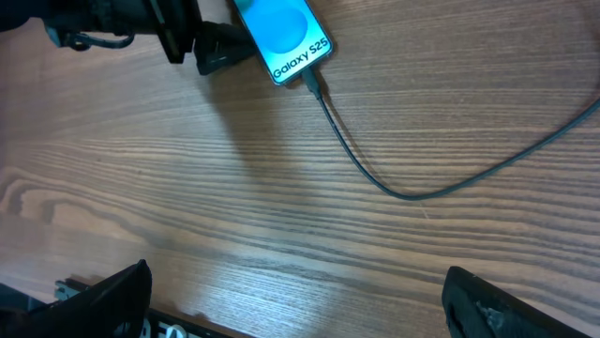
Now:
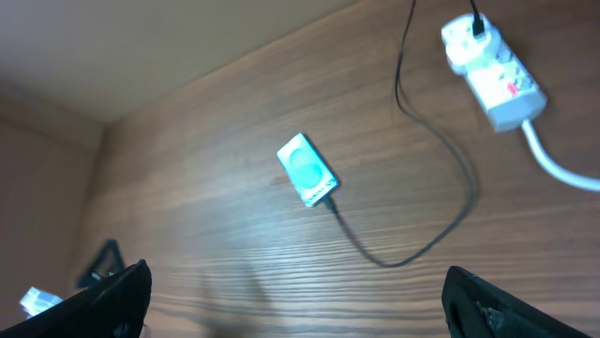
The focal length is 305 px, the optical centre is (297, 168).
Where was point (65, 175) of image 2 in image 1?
out of view
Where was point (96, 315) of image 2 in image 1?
on the gripper
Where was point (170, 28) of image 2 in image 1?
out of view
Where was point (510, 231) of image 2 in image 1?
out of view
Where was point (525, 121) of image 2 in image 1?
out of view
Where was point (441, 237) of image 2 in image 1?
[523, 156]
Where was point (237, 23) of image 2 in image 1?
out of view
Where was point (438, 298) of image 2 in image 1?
[490, 258]
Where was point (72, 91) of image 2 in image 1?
out of view
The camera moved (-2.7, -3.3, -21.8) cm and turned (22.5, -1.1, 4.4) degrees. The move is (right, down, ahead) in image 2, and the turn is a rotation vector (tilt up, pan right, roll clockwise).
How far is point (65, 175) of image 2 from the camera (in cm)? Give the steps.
In image 1: out of view, so can't triangulate
Depth by eye ~ 92.7 cm
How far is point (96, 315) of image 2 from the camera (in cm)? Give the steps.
In image 1: it moves with the camera, so can't triangulate
Depth by eye ~ 7.0 cm
